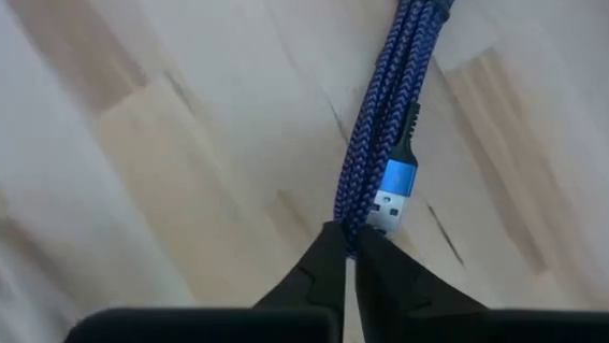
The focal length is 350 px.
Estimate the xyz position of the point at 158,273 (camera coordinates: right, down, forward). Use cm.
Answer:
(-6.0, 4.2, 14.4)

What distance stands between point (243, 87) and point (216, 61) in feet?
0.05

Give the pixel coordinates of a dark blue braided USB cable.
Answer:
(386, 123)

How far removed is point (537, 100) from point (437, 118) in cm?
4.1

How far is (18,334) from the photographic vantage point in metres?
0.15

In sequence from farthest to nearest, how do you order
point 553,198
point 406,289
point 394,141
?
point 553,198
point 394,141
point 406,289

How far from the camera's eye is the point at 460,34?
0.445ft

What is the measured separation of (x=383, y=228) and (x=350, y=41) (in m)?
0.07

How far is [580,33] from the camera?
134 millimetres

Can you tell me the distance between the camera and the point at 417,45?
119 mm

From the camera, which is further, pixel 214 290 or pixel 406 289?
pixel 214 290

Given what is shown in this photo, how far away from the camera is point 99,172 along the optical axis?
0.14 meters

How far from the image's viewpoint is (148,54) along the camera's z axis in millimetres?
140

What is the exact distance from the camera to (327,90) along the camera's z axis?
139 mm

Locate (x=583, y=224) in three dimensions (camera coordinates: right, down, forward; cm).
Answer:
(11.5, 2.2, 13.8)

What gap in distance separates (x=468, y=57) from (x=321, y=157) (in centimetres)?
7.0

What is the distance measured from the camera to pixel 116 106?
14.2cm

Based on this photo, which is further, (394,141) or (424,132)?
(424,132)
